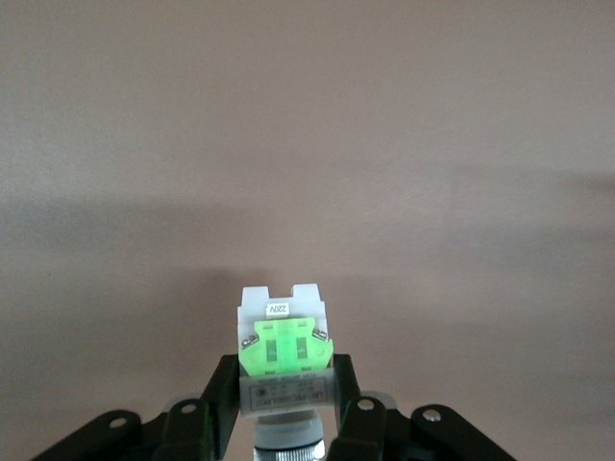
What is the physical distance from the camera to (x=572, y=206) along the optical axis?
0.257 metres

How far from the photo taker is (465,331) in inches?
10.04

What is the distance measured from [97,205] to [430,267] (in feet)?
0.706

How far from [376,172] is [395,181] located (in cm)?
1.4

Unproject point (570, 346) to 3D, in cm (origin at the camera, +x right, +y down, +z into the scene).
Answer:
(18.6, 8.0, 26.4)

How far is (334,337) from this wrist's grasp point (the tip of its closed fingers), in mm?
86

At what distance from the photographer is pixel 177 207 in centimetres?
23.0

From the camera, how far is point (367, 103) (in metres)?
0.237

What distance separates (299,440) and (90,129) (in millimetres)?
207

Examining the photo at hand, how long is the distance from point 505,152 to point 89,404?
12.44 inches

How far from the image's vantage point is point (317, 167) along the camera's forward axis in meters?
0.237

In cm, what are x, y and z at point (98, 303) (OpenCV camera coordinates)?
(-13.1, 4.2, 22.8)

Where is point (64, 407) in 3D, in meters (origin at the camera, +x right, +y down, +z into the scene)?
(-0.153, 0.108, 0.231)

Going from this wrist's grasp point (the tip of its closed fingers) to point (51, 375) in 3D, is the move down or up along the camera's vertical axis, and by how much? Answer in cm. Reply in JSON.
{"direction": "down", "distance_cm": 2.5}

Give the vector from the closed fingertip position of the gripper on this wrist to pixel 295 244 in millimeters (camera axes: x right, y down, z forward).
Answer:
(1, -56, 74)

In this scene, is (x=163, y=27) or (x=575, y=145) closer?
(x=163, y=27)

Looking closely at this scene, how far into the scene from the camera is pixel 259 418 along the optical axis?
0.144 meters

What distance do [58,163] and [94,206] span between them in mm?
33

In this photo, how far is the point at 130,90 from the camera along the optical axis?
222 millimetres

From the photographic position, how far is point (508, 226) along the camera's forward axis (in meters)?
0.253

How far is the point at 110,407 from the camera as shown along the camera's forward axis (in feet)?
0.766

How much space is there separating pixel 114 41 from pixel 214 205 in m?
0.113

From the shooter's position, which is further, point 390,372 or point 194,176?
point 390,372

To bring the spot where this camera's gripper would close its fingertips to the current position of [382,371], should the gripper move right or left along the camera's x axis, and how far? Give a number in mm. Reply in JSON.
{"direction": "right", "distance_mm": 59}

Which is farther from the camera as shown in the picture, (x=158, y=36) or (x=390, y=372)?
(x=390, y=372)
